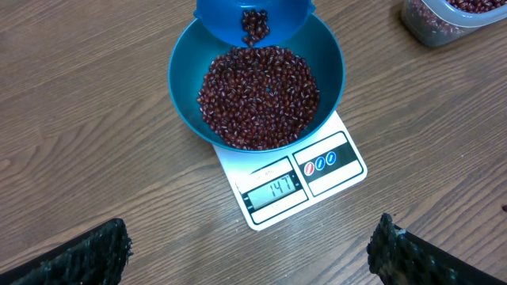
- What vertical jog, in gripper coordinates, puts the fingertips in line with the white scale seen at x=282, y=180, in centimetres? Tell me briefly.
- Go 9.7 cm down.
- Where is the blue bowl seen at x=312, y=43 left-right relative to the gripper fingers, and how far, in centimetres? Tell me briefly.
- 6.3 cm to the right, roughly.
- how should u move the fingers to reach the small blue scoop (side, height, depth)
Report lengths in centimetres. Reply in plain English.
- Roughly 3.6 cm to the left, 7.6 cm up and 22.4 cm forward.
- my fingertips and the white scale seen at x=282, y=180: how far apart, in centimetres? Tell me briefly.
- It's 20.3 cm.
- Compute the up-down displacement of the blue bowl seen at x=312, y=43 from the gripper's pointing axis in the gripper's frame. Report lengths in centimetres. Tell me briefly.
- A correction of 4.7 cm up.
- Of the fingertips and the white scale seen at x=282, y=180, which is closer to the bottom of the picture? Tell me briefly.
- The fingertips are closer to the bottom edge than the white scale seen at x=282, y=180.
